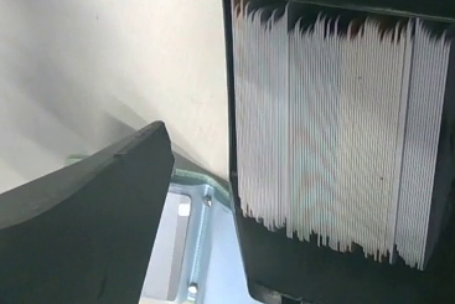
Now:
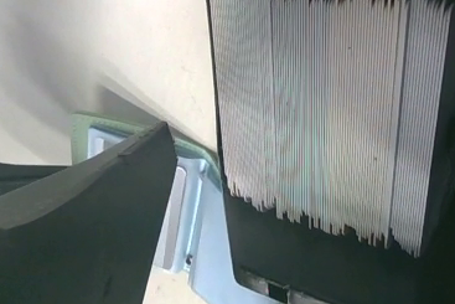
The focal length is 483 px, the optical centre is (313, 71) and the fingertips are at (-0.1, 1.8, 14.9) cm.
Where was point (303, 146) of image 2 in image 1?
[314, 169]
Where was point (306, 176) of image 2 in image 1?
[316, 197]
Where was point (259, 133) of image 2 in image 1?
[273, 158]
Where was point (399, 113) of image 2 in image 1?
[404, 137]
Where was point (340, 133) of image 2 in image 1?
[349, 157]
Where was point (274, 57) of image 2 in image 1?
[290, 87]
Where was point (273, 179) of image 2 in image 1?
[284, 200]
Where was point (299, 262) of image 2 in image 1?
[310, 276]
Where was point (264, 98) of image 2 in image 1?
[279, 125]
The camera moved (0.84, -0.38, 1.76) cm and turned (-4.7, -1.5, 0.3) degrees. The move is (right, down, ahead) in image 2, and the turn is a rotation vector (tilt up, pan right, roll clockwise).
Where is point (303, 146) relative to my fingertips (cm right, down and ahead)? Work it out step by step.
Match in image 1: (314, 169)
Lens distortion: small
With the camera's turn undone = (314, 169) rotated by (4.7, 1.5, -0.3) degrees = (327, 128)
Disparity in x = 327 − 303 = 24 px
Pixels from centre = 327 − 313 = 14 px
Depth = (focal length × move right − pixels from centre × move ahead) ÷ disparity = (483 × 0.84 − 14 × 1.76) ÷ 24 = (405.72 − 24.64) ÷ 24 = 381.08 ÷ 24 = 15.9 cm
Right of the camera = (x − centre x) × depth ÷ focal length = (303 − 313) × 15.9 ÷ 483 = -0.3 cm
Down from the camera = (y − centre y) × depth ÷ focal length = (146 − 71) × 15.9 ÷ 483 = 2.5 cm
Offset = (right, down, depth) − fingertips = (-0.3, 2.5, 15.9) − (-0.1, 1.8, 14.9) = (-0.2, 0.7, 1.0) cm
Between the fingers? maybe
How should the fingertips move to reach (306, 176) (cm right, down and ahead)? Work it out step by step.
Match in image 1: (316, 197)
Lens distortion: small
With the camera's turn undone = (316, 197) rotated by (4.7, 1.5, -0.3) degrees = (329, 155)
Disparity in x = 329 − 306 = 23 px
Pixels from centre = 329 − 313 = 16 px
Depth = (focal length × move right − pixels from centre × move ahead) ÷ disparity = (483 × 0.84 − 16 × 1.76) ÷ 23 = (405.72 − 28.16) ÷ 23 = 377.56 ÷ 23 = 16.4 cm
Right of the camera = (x − centre x) × depth ÷ focal length = (306 − 313) × 16.4 ÷ 483 = -0.2 cm
Down from the camera = (y − centre y) × depth ÷ focal length = (176 − 71) × 16.4 ÷ 483 = 3.6 cm
Offset = (right, down, depth) − fingertips = (-0.2, 3.6, 16.4) − (-0.1, 1.8, 14.9) = (-0.1, 1.8, 1.5) cm
Between the fingers? no
